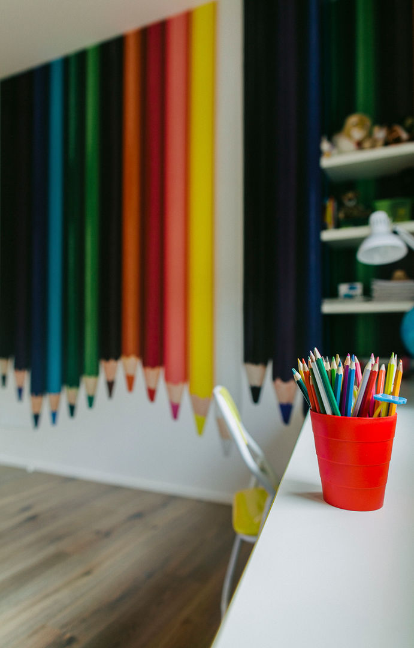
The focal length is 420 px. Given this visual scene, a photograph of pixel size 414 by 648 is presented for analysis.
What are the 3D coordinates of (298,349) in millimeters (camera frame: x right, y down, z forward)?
(468, 131, 2176)

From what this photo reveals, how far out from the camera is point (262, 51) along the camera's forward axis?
2.25 metres

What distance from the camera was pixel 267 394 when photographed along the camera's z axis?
2283 mm

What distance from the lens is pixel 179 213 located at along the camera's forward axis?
250 centimetres

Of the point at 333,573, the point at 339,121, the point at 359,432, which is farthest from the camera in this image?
the point at 339,121

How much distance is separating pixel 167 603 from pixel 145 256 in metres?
1.79

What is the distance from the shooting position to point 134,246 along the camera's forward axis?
263 centimetres

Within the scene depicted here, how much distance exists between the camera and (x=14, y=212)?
10.2 ft

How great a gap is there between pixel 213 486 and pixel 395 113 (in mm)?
2149

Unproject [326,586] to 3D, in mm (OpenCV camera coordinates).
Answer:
(125, 275, 445)

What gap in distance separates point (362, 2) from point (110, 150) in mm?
1596

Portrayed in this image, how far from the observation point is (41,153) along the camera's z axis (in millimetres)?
2992

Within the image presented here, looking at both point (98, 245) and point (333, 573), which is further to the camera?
point (98, 245)

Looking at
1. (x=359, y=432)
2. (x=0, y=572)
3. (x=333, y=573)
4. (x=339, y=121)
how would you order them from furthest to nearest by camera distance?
(x=339, y=121), (x=0, y=572), (x=359, y=432), (x=333, y=573)

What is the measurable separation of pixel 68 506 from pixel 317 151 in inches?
91.3

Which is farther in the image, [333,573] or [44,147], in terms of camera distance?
[44,147]

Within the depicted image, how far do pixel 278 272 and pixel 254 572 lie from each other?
1840 millimetres

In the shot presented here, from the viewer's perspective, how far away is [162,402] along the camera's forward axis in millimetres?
2578

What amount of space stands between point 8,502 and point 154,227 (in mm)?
1825

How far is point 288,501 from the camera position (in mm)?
652

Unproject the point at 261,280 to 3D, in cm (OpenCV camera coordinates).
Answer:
(29, -23, 225)

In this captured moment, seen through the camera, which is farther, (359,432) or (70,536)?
(70,536)

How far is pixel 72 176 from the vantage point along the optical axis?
9.45 feet
